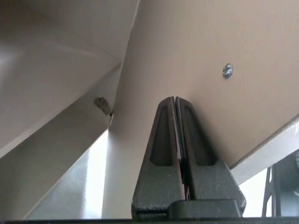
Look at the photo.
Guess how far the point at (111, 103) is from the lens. about 591 millimetres
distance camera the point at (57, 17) about 473 millimetres
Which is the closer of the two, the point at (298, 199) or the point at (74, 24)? the point at (298, 199)
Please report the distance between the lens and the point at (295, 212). about 333 millimetres
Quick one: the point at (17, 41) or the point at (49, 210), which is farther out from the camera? the point at (49, 210)
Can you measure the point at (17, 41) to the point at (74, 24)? about 124 millimetres
